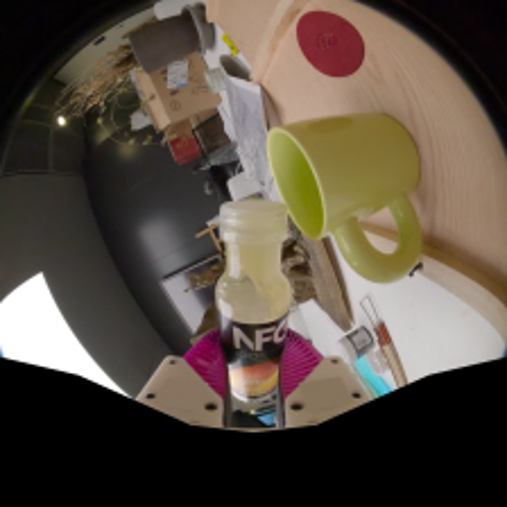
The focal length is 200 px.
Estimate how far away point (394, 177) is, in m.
0.089
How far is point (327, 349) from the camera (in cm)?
79.7
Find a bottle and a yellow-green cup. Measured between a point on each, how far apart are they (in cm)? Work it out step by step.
Bottle: pixel (252, 295), depth ≈ 10.2 cm
Yellow-green cup: pixel (331, 175), depth ≈ 8.2 cm
Offset in the image plane ≈ 6.9 cm
Depth offset = 10.2 - 8.2 = 2.0 cm
Total distance = √(offset in the image plane² + depth offset²) = √(6.9² + 2.0²) = 7.2 cm
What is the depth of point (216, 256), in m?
2.374
